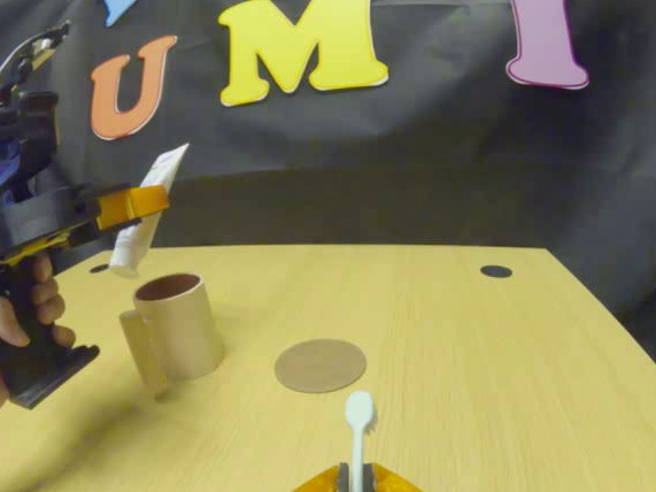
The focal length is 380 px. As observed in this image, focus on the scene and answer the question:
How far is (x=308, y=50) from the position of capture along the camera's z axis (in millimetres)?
688

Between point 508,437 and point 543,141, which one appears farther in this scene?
point 543,141

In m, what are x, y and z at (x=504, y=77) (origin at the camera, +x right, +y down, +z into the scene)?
(0.301, -0.361, 0.547)

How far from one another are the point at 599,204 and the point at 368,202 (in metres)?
0.457

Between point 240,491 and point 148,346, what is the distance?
0.593 feet

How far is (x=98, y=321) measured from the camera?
1.691ft

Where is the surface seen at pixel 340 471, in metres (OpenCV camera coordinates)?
(0.003, 0.098, 0.118)

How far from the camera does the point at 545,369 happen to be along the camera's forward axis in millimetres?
304

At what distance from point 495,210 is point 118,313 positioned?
0.708 meters

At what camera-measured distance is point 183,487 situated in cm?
20.7

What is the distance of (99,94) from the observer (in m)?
0.929

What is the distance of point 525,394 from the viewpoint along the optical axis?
27.4cm

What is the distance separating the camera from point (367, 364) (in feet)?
1.164

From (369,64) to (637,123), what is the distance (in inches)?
20.73

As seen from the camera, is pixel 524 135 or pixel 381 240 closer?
pixel 524 135

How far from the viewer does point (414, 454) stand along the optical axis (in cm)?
22.9

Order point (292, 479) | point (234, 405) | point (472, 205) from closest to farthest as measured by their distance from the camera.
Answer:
point (292, 479), point (234, 405), point (472, 205)

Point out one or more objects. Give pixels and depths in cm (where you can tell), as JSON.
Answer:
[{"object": "tan cup", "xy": [178, 327], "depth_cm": 33.3}, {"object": "toothpaste tube", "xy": [132, 244]}, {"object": "round brown coaster", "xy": [319, 366], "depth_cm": 36.0}, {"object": "white spoon", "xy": [360, 435]}, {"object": "wooden desktop", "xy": [496, 416], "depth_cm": 25.4}]
